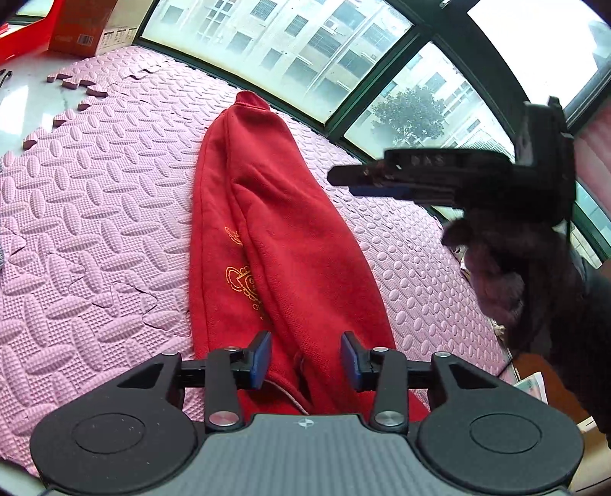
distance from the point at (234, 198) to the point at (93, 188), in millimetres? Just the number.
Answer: 132
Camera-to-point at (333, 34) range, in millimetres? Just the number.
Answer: 496
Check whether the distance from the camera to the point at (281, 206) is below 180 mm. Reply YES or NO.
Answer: NO
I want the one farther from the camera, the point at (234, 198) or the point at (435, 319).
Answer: point at (435, 319)
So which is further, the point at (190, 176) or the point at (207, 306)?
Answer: point at (190, 176)
